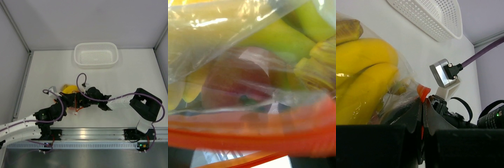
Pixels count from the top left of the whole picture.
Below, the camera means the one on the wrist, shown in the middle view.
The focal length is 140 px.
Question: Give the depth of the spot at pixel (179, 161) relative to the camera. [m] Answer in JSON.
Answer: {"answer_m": 0.089}

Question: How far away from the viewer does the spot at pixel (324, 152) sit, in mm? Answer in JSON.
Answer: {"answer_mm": 69}

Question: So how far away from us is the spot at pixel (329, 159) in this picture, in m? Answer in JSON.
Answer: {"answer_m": 0.065}

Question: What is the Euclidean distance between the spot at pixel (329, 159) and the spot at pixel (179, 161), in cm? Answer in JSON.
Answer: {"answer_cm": 9.0}

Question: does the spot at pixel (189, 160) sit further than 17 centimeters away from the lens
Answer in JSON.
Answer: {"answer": false}

